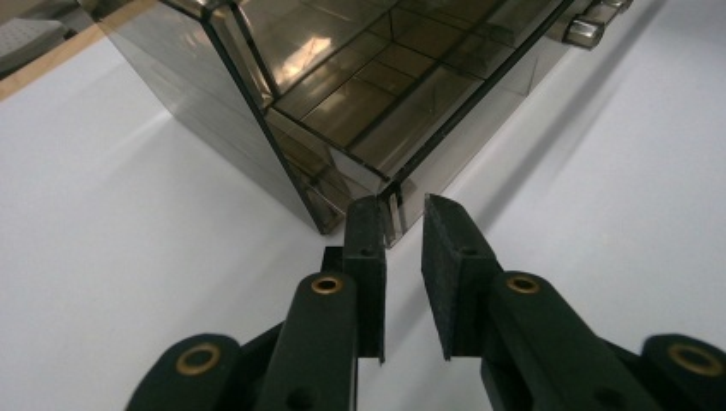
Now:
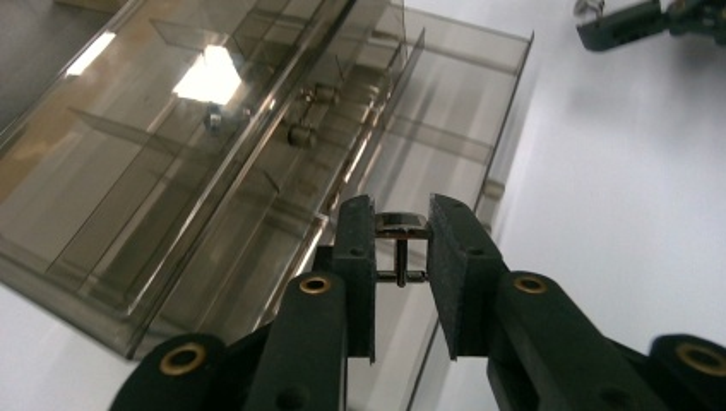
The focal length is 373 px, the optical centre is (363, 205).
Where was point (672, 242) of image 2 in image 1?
out of view
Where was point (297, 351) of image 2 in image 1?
on the gripper
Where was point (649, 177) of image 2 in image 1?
out of view
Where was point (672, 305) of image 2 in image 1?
out of view
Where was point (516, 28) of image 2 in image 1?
out of view
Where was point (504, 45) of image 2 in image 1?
out of view
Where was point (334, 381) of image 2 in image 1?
on the gripper
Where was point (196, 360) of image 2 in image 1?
on the gripper
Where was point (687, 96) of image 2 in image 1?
out of view
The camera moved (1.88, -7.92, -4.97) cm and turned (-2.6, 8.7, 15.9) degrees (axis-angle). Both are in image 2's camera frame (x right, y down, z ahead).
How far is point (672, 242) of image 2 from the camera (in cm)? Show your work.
Match in image 1: out of view, so can't triangulate
Depth: about 20.8 cm
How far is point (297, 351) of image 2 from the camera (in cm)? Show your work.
Match in image 1: it moves with the camera, so can't triangulate
Depth: about 5.5 cm
